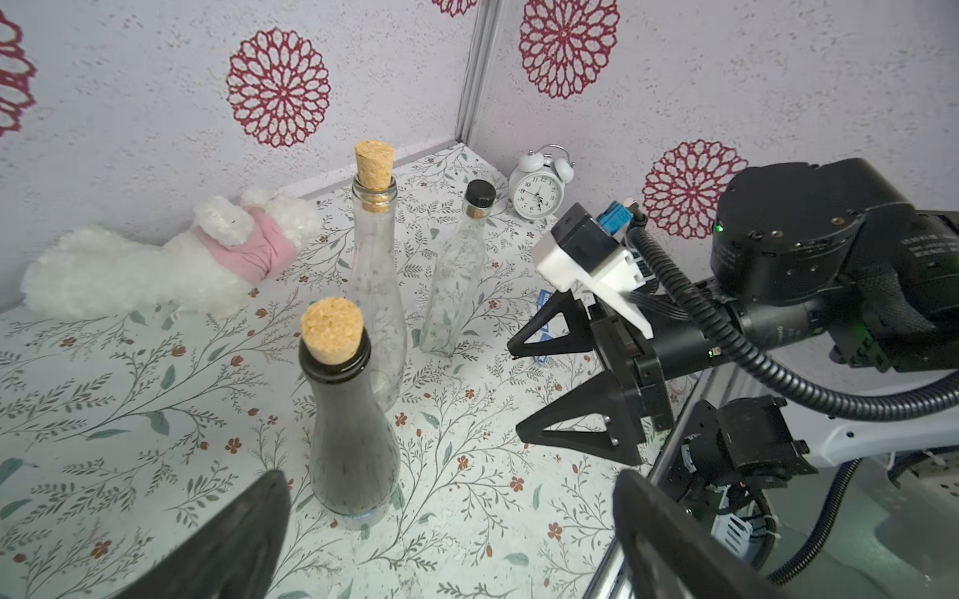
What lateral offset separates the cork stopper @ (374,152) from the gripper's fingertips? Round it. Don't use digits.
Left five centimetres.
How much more must the gripper move forward for its fingers to be level with the cork stopper @ (374,152)? Round it. Don't use digits.
Fourteen centimetres.
Given the wrist camera frame, should the end effector be moved up or down to point directly at the cork stopper @ (374,152)?
Up.
